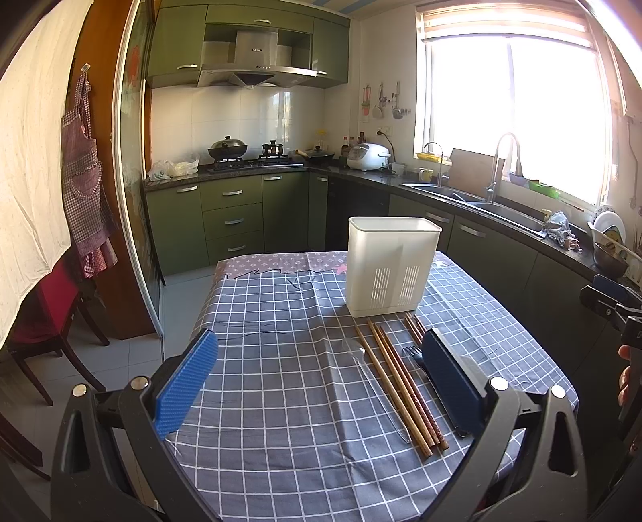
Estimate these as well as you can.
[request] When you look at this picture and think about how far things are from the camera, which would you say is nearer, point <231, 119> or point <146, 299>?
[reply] point <146, 299>
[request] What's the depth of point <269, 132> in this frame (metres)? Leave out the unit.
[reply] 2.08
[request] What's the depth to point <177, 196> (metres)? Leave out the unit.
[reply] 1.46
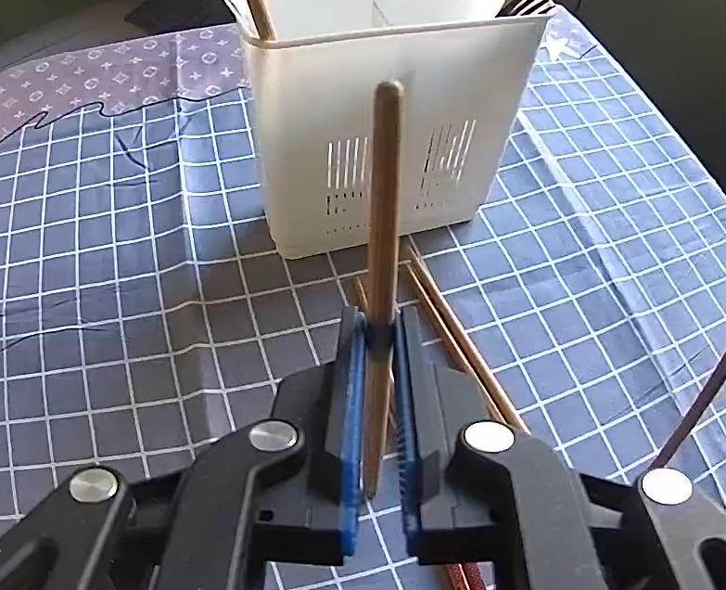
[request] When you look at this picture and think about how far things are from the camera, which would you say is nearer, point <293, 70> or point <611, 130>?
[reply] point <293, 70>
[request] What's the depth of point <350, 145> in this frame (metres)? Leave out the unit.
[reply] 0.26
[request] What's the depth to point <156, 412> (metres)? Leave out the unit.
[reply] 0.29
